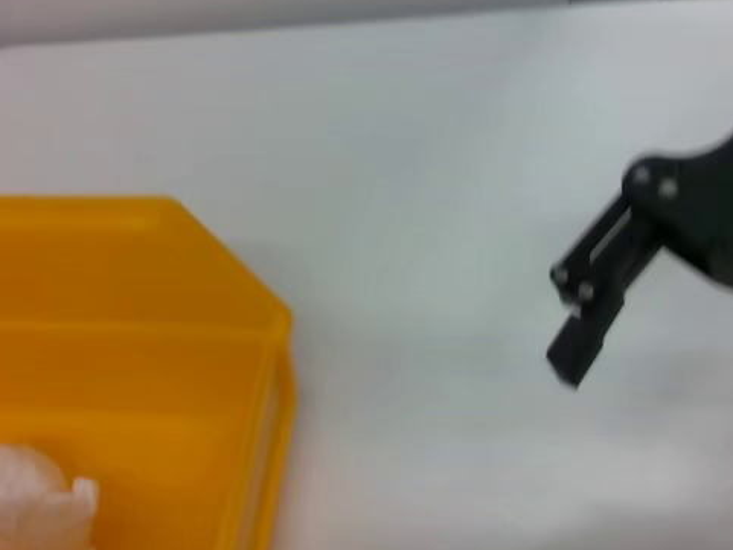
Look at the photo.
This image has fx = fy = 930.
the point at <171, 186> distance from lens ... 49.3 cm.
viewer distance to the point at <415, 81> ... 53.5 cm.
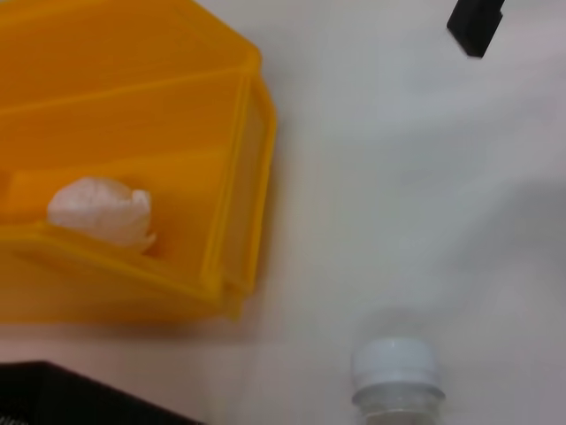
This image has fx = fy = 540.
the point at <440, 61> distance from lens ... 30.6 cm.
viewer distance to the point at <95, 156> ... 34.8 cm.
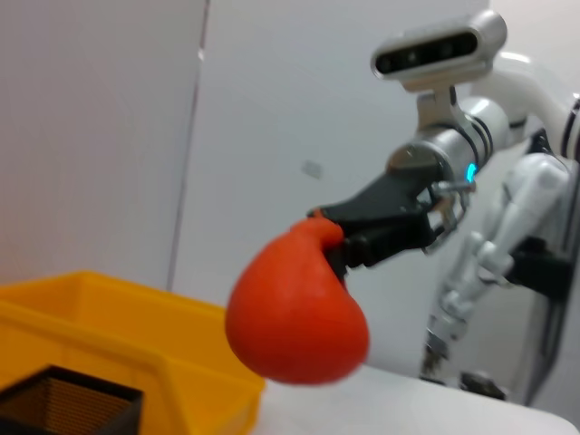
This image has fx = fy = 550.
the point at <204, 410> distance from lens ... 51.3 cm.
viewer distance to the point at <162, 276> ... 83.9 cm.
